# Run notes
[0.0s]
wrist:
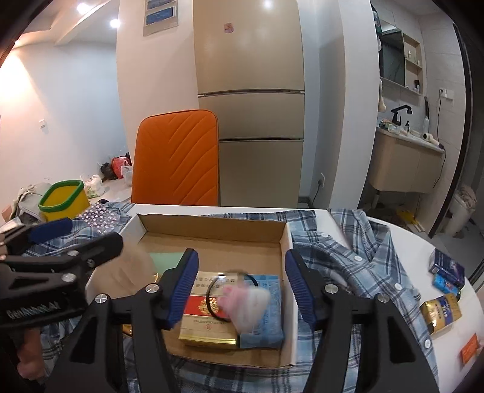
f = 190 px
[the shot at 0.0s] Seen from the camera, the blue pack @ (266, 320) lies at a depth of six inches.
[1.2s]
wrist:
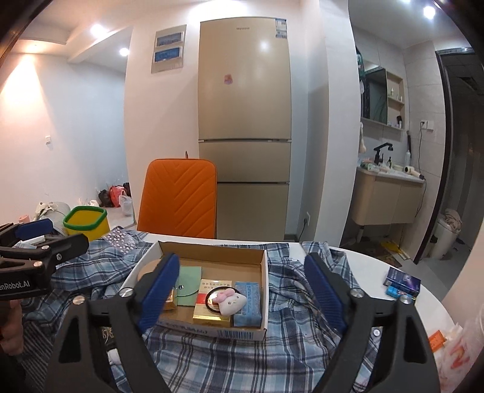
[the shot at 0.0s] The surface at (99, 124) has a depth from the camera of eighty-three inches.
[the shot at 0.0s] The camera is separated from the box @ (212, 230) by ten inches.
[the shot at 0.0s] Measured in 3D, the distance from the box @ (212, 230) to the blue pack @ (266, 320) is six inches.
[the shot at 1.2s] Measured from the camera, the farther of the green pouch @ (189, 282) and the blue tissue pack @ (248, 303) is the green pouch.
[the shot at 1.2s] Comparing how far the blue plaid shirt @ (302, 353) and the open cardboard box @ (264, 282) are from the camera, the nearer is the blue plaid shirt.
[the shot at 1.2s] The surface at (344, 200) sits forty-five inches from the camera.
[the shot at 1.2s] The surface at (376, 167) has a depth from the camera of forty inches.
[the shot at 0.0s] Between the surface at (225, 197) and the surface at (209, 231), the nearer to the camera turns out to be the surface at (209, 231).
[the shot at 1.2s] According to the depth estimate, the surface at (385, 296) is ten inches from the camera.
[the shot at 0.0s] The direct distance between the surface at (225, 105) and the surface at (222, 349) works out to thirty-five inches.
